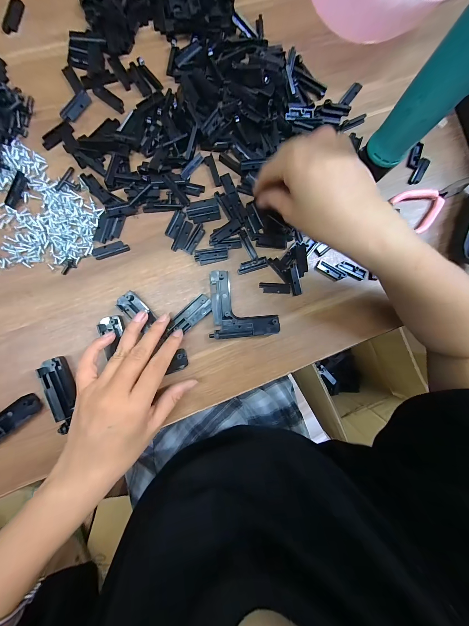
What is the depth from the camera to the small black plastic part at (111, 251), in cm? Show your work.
Opposite edges: (92, 256), (127, 244)
Actual size across the view ≈ 4.0 cm
Size in the image = √((127 - 92)² + (256 - 244)²) = 37 px
Focal length ≈ 230 px
Depth = focal length · actual size / size in the image = 230 · 4.0 / 37 = 24.9 cm
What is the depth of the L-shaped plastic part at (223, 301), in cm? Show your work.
Opposite edges: (212, 316), (278, 316)
Actual size across the view ≈ 7.3 cm
Size in the image = 278 - 212 = 66 px
Depth = focal length · actual size / size in the image = 230 · 7.3 / 66 = 25.4 cm
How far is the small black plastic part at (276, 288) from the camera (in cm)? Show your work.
Opposite edges: (259, 287), (290, 288)
Actual size across the view ≈ 3.6 cm
Size in the image = √((290 - 259)² + (288 - 287)²) = 31 px
Depth = focal length · actual size / size in the image = 230 · 3.6 / 31 = 26.7 cm
